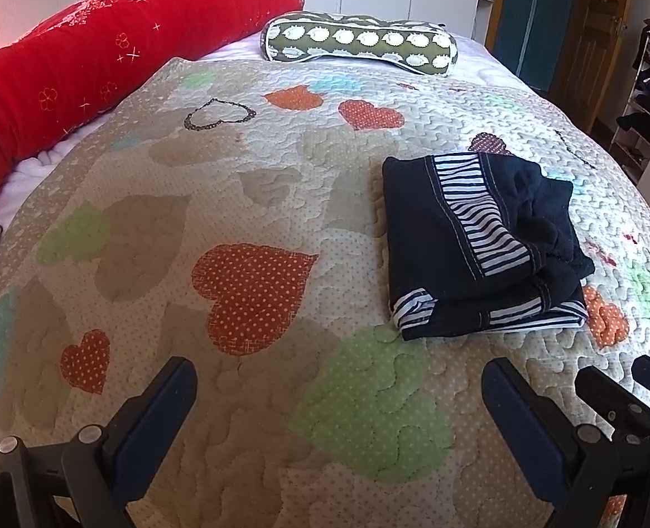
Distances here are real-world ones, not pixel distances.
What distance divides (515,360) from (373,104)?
15.43 inches

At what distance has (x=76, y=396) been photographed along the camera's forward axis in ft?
0.537

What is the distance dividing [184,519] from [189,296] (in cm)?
14.7

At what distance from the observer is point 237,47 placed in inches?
30.01

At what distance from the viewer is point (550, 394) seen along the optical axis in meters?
0.176

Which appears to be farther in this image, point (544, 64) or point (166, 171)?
point (544, 64)

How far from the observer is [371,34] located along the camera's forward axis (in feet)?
1.887

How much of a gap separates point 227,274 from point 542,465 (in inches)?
8.68

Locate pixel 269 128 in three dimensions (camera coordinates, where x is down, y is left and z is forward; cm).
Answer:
(-16.5, 6.9, 39.4)

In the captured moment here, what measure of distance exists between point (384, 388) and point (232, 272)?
13.2 centimetres

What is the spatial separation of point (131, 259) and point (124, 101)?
0.430 meters

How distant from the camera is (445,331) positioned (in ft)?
0.648

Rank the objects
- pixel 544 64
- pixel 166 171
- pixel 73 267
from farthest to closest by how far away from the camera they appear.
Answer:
pixel 544 64 → pixel 166 171 → pixel 73 267

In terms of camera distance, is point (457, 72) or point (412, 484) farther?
point (457, 72)

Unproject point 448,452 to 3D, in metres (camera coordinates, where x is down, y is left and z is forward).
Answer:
(0.103, -0.066, 0.158)

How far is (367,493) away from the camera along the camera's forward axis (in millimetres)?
148

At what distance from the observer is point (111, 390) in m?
0.173

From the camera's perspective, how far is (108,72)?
16.26 inches

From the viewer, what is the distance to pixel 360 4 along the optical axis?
1634mm

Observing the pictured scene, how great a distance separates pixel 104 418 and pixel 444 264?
23.1 centimetres

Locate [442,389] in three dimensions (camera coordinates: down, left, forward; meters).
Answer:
(0.073, -0.067, 0.182)

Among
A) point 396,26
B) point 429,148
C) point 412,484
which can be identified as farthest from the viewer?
point 396,26

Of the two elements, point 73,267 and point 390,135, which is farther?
point 390,135
